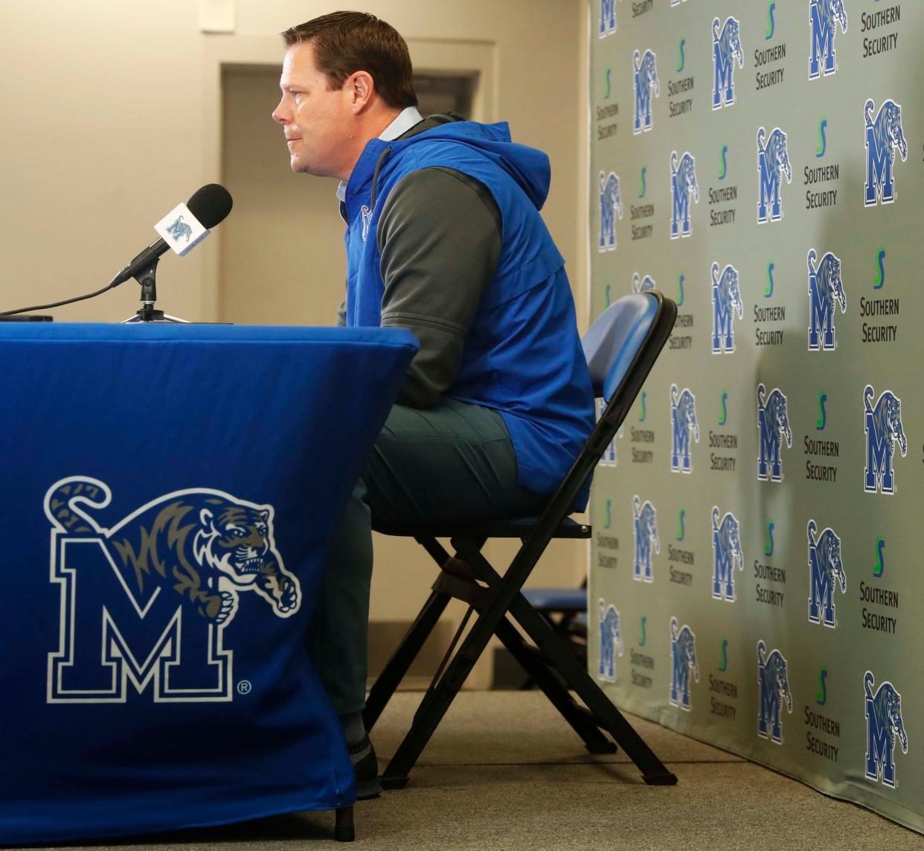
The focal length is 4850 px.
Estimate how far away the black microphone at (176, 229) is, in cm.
721.5
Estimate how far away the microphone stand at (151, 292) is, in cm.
713.6
